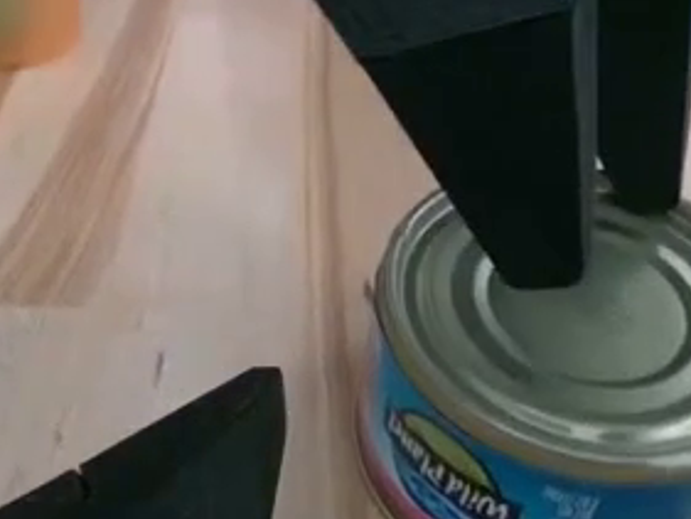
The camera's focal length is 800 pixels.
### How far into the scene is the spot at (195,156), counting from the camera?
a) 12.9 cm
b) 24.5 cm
b

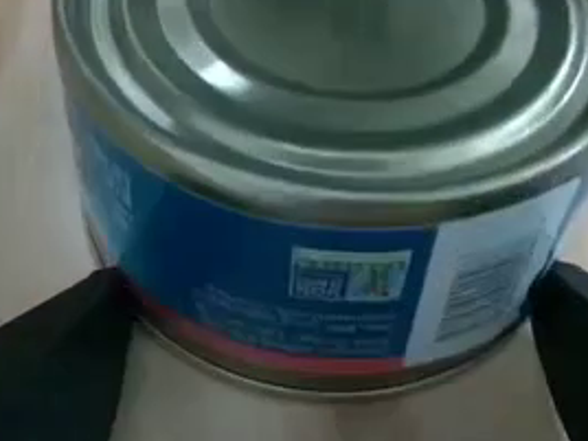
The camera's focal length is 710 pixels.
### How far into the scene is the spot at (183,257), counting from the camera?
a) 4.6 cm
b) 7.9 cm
b

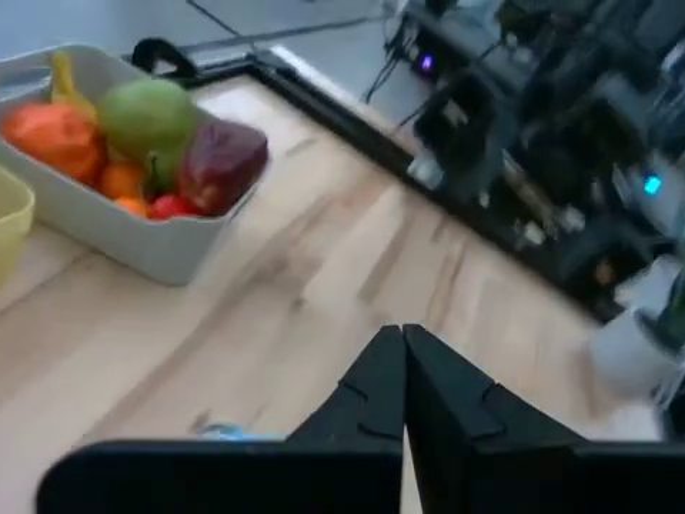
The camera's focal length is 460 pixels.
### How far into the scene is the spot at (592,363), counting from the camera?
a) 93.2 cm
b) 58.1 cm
b

